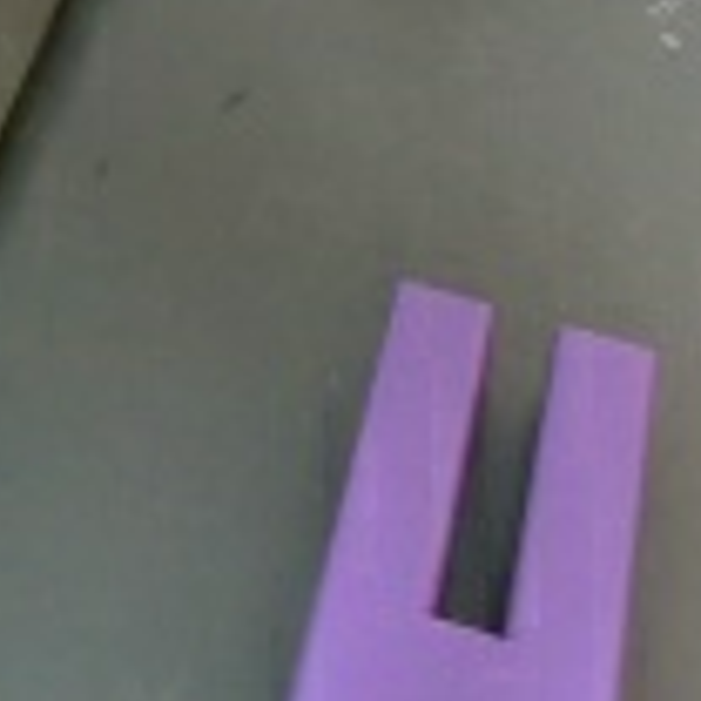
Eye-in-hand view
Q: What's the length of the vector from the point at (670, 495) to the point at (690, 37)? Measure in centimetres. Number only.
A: 10.2
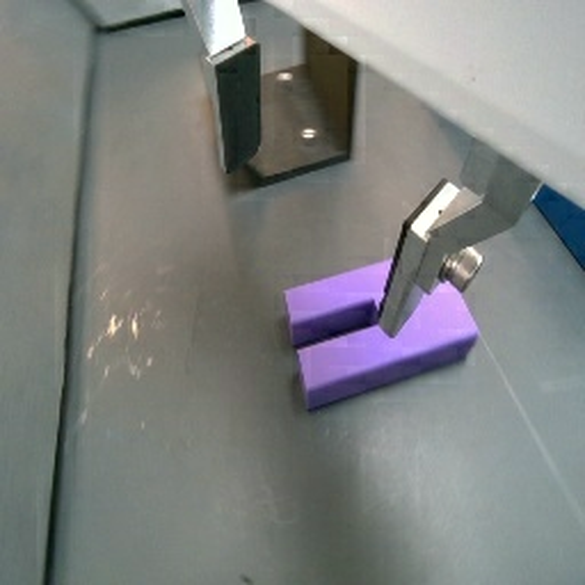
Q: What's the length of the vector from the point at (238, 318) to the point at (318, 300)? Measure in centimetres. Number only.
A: 5.5
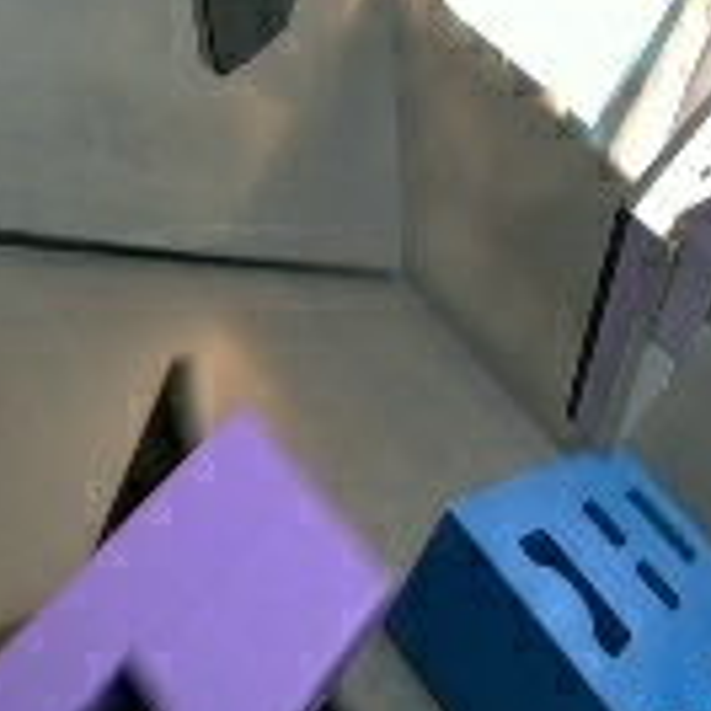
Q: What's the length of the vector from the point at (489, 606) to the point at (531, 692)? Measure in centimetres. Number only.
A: 2.8
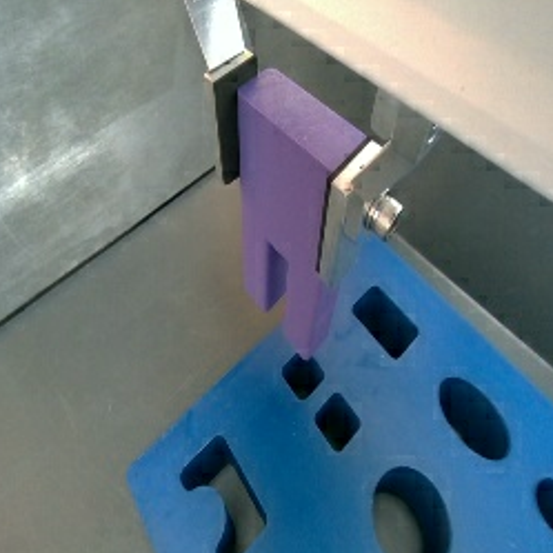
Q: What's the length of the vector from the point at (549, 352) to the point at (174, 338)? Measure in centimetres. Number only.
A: 31.6
